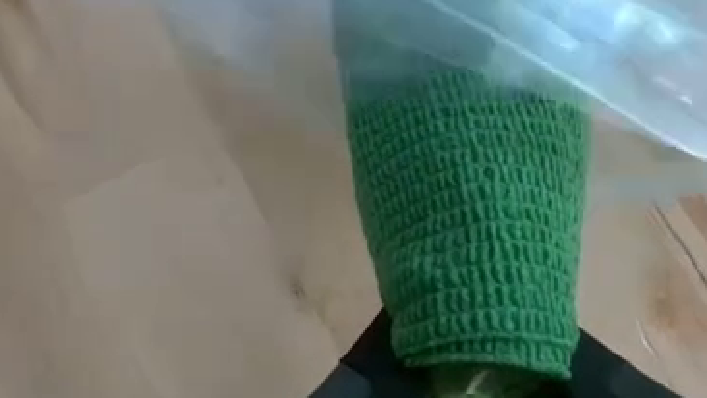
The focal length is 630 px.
**Camera distance of the spot at (456, 283) in m? Just the number.**
0.08

**What is the depth value of the spot at (120, 371) in m? Just the number.**
0.15

**How far are the spot at (55, 66) and the spot at (313, 51) from each other in m? Just the number.**
0.07

**How far back from the lens is the spot at (97, 248) in m? Just the number.**
0.16

**How far away from the viewer does the spot at (313, 51) sit in m? Just the number.**
0.16

**Which would the camera see as farther away: the spot at (55, 66) or the spot at (566, 165)?**
spot at (55, 66)

**how far the spot at (456, 283) from the spot at (120, 371)
Measure in m. Just the number.**
0.11

**Compute the norm of the vector from the spot at (310, 56) to the spot at (566, 165). Measure in m. Just the number.**
0.09

